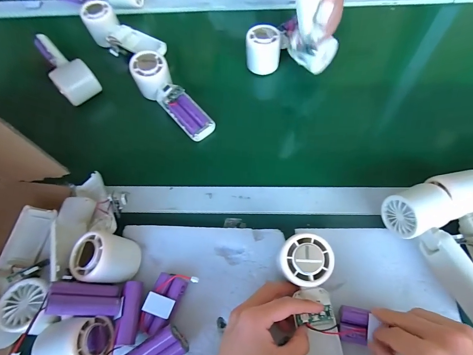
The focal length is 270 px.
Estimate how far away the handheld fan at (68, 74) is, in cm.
47.2
